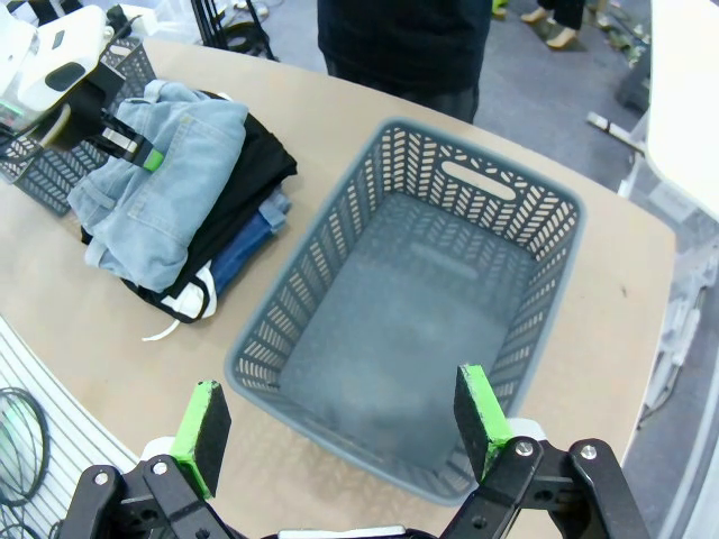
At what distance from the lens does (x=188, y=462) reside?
0.093m

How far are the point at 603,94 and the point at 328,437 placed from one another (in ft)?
7.241

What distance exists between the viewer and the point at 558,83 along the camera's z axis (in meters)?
1.746

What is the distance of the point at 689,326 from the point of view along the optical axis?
1238 mm

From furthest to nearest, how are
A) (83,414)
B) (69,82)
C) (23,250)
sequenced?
1. (83,414)
2. (23,250)
3. (69,82)

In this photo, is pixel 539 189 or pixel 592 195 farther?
pixel 592 195

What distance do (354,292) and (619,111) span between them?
2.012m

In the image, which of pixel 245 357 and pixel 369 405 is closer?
pixel 245 357

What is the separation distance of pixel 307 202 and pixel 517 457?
452 mm

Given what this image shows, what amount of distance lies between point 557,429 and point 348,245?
0.314 meters

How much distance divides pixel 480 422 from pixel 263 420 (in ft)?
1.162

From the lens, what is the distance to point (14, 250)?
515 mm

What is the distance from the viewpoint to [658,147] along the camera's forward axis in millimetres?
534

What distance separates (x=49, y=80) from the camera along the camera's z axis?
0.206 m

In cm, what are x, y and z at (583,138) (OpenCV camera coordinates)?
(102.8, -64.1, 161.2)

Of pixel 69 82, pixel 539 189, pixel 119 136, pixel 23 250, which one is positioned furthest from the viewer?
pixel 23 250

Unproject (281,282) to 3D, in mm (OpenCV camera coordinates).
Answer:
(-66, 4, 340)

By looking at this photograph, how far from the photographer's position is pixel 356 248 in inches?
18.74

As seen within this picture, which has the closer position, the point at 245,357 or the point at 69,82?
the point at 69,82

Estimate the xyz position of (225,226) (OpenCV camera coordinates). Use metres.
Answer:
(-0.151, -0.058, 0.438)

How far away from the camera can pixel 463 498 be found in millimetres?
266

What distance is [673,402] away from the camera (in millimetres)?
1180

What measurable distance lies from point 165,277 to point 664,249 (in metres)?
0.633
